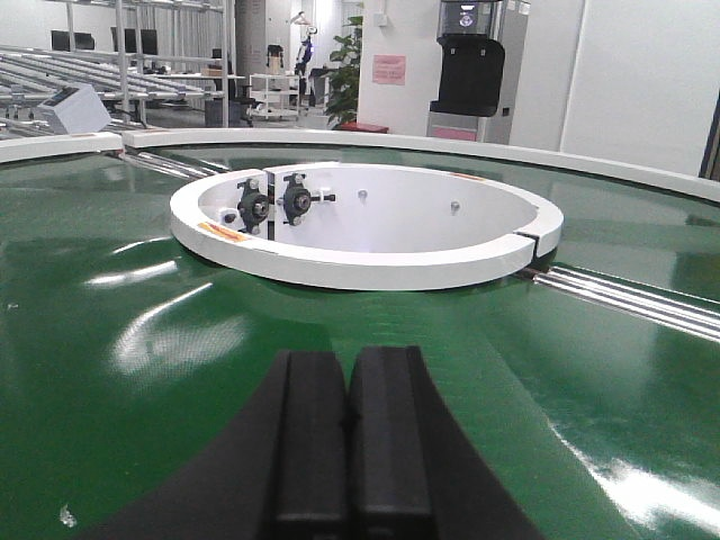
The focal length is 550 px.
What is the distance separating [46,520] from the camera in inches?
11.69

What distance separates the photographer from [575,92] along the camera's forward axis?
3.30 meters

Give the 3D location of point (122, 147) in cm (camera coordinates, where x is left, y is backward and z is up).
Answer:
(53.9, -131.3, 22.9)

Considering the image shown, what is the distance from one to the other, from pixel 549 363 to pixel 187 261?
42.2 centimetres

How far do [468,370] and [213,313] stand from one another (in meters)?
0.25

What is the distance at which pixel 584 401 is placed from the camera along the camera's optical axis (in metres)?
0.44

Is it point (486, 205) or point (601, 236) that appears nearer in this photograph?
point (601, 236)

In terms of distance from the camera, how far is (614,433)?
0.40 m

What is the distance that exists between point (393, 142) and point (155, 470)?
1.38 metres

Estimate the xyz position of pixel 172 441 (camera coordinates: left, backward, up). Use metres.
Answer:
(0.116, -0.364, -0.129)

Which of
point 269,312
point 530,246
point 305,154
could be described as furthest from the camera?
point 305,154

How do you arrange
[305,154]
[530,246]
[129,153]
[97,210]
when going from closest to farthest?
[530,246] < [97,210] < [129,153] < [305,154]

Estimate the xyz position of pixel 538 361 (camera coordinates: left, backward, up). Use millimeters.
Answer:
(-166, -495, -104)

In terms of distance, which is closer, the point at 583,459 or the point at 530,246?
the point at 583,459

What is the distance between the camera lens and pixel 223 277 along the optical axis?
630 mm

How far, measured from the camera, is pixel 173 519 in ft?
0.23

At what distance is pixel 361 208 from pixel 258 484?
1079mm

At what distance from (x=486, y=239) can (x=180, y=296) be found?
61.7cm

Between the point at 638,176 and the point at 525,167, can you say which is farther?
the point at 525,167

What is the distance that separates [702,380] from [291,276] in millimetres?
397

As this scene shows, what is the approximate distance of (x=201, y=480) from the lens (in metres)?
0.08

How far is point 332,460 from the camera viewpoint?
3.44 inches

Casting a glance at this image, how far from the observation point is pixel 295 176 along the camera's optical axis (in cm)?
106.9
